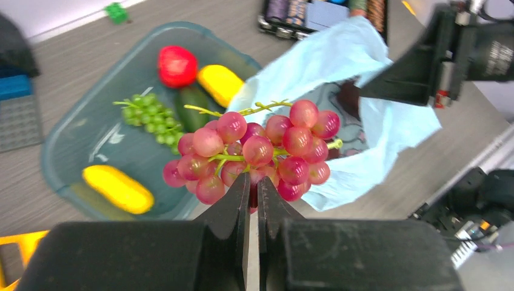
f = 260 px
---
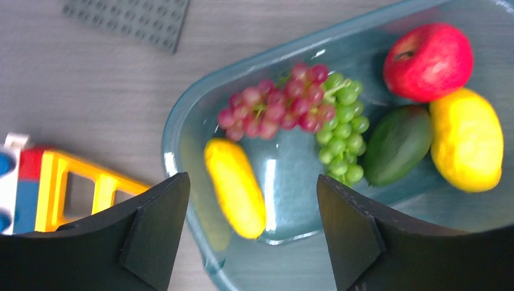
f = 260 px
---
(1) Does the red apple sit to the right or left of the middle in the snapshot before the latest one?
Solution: left
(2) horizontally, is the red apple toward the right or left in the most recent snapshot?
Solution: right
